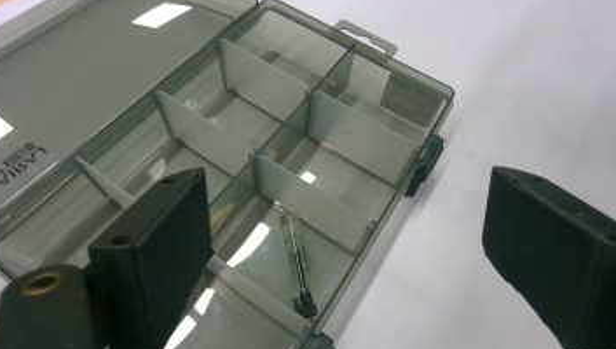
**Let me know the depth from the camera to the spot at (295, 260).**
about 19.1 cm

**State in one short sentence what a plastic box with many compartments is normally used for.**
It is used for sorting and storing small items.

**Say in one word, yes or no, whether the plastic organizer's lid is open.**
Yes

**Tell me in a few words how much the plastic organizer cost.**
Can't tell from the photo.

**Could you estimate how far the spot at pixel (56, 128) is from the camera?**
about 21.1 cm

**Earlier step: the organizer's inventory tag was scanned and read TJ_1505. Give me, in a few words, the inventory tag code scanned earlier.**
The code was TJ_1505.

